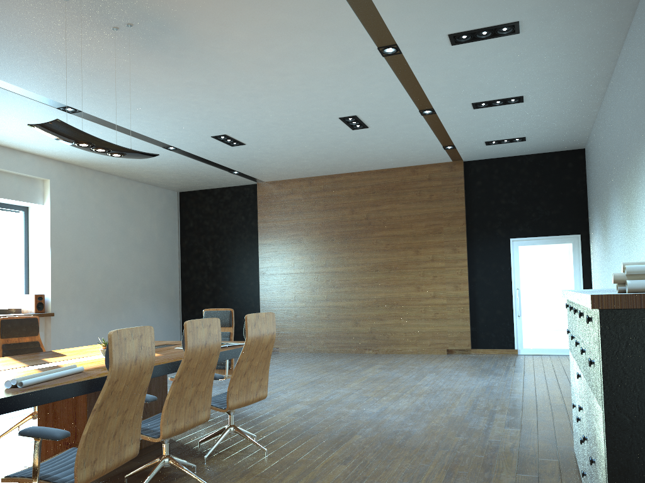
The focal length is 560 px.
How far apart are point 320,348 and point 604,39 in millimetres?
7735

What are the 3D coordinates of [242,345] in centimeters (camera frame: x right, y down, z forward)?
(-75, 73, 519)

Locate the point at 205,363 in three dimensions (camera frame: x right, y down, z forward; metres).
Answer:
(-0.78, 0.64, 3.70)

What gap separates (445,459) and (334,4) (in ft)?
12.5

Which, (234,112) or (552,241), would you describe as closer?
(234,112)

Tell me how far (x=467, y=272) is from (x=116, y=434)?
8654 millimetres

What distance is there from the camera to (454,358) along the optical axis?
33.2ft

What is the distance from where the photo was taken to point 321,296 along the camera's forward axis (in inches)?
458

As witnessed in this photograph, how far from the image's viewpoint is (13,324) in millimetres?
5463

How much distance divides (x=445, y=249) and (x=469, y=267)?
22.4 inches

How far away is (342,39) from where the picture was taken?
5.42 metres

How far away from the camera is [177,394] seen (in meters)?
3.52

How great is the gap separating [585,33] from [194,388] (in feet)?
16.1

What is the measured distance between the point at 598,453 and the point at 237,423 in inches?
148

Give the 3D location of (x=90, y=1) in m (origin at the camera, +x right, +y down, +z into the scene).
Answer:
(-1.90, -2.18, 4.58)

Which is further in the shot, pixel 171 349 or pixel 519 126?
pixel 519 126

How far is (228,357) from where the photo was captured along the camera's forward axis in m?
4.80

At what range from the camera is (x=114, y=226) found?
1105 cm

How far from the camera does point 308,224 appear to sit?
1179cm

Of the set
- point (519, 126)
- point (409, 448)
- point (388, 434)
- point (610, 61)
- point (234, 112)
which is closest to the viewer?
point (409, 448)

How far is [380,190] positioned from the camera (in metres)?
11.3

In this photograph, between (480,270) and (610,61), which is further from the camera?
(480,270)

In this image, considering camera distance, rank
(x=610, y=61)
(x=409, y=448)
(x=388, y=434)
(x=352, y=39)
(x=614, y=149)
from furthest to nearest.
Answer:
(x=614, y=149)
(x=610, y=61)
(x=352, y=39)
(x=388, y=434)
(x=409, y=448)
